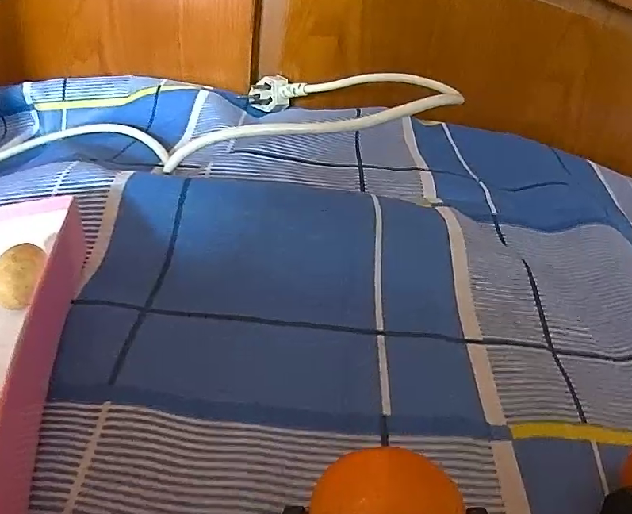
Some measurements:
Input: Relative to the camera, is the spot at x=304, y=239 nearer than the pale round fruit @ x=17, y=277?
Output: No
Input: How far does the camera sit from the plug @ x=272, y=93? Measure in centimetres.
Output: 39.5 cm
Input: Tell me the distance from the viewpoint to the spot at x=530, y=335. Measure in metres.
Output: 0.196 m
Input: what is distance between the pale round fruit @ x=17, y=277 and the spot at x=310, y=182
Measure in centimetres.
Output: 16.7 cm
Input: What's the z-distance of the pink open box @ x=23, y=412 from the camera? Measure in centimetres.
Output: 12.1 cm
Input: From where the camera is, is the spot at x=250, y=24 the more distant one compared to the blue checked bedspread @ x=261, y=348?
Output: Yes
